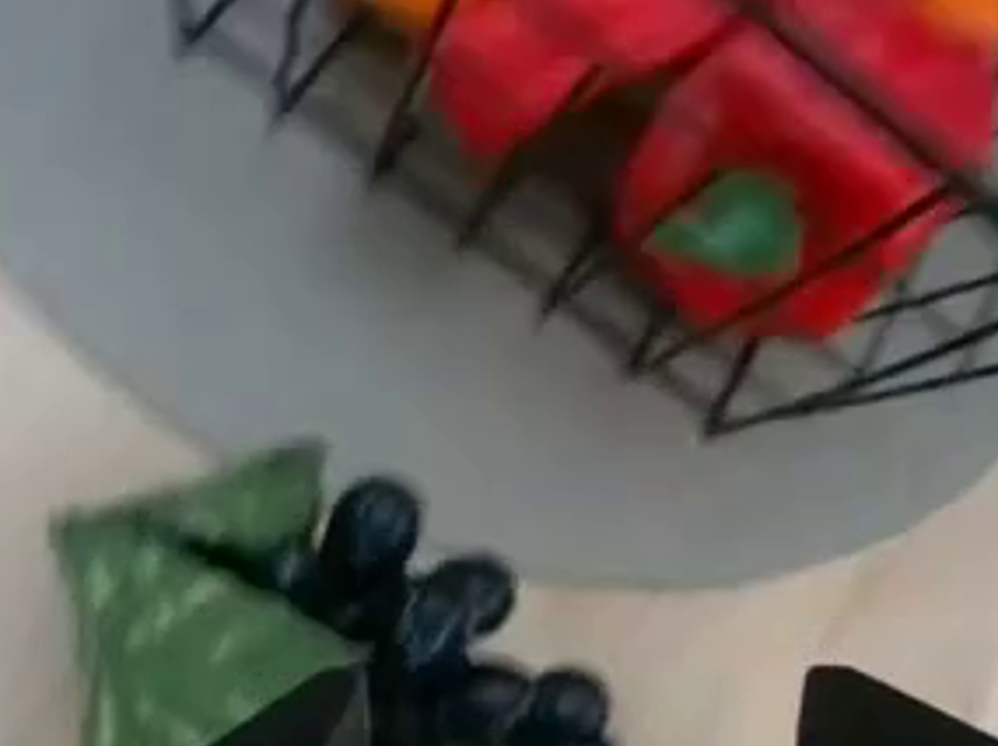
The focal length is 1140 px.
Input: Jaw opening for the green leaf seen at (x=733, y=232)?
(A) 0.5 in
(B) 1.0 in
Output: B
Input: Estimate how far from the lens the green leaf seen at (x=733, y=232) is.
(A) 9.9 in
(B) 5.4 in
Output: A
